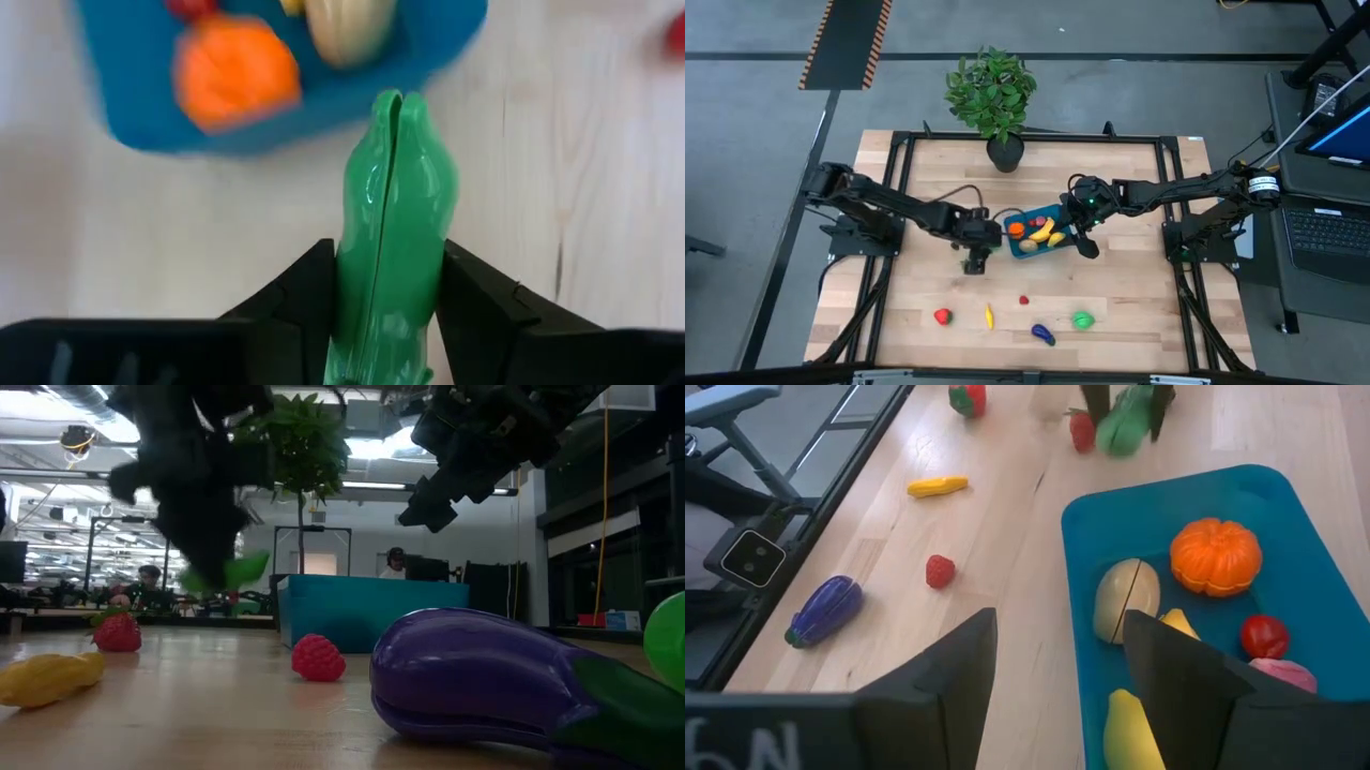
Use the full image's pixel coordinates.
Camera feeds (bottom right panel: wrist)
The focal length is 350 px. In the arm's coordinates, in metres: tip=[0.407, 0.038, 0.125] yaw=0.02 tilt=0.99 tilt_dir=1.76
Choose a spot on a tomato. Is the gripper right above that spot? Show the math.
Tomato: at (1263, 637)
Going straight down, the gripper lands at: (1093, 724)
Offset right in the picture ~ 0.103 m
Offset up in the picture ~ 0.039 m
Picture right, in the arm's axes = (cos(yaw), sin(yaw)) = (cos(0.02), sin(0.02)) = (1.000, 0.020)
Picture up, in the arm's axes = (-sin(yaw), cos(yaw)) = (-0.020, 1.000)
Move = offset right * picture right + offset up * picture up = 0.103 * (1.000, 0.020) + 0.039 * (-0.020, 1.000) = (0.102, 0.041) m
New position = tip + move = (0.407, 0.038) + (0.102, 0.041) = (0.509, 0.079) m
Distance to move = sqrt(0.102**2 + 0.041**2) = 0.110 m
Lined up (within 0.02 m)? 0.110 >= 0.02, so no
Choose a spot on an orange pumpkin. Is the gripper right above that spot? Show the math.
Orange pumpkin: at (1215, 555)
Going straight down, the gripper lands at: (1093, 724)
Offset right in the picture ~ 0.085 m
Offset up in the picture ~ 0.083 m
Picture right, in the arm's axes = (cos(yaw), sin(yaw)) = (cos(0.02), sin(0.02)) = (1.000, 0.020)
Picture up, in the arm's axes = (-sin(yaw), cos(yaw)) = (-0.020, 1.000)
Move = offset right * picture right + offset up * picture up = 0.085 * (1.000, 0.020) + 0.083 * (-0.020, 1.000) = (0.083, 0.085) m
New position = tip + move = (0.407, 0.038) + (0.083, 0.085) = (0.490, 0.123) m
Distance to move = sqrt(0.083**2 + 0.085**2) = 0.119 m
Lined up (within 0.02 m)? 0.119 >= 0.02, so no
